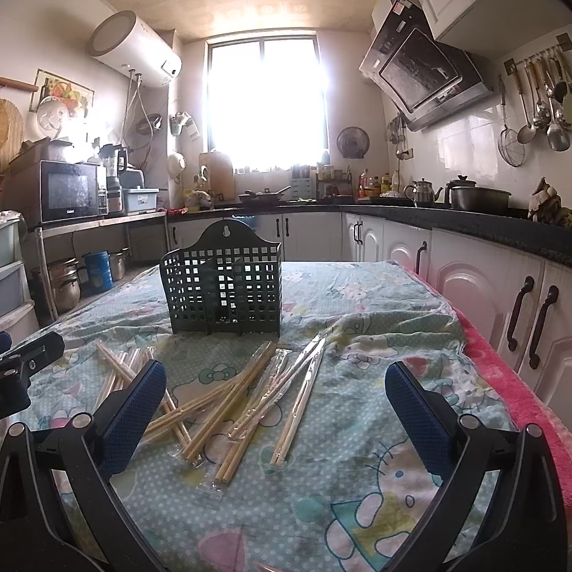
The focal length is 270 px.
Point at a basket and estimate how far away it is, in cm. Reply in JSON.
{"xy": [221, 283], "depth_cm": 37.9}
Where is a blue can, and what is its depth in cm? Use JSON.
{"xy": [96, 263], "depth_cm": 110.3}
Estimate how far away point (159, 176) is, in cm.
197.7
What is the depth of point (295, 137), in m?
2.222
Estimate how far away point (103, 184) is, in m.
1.117
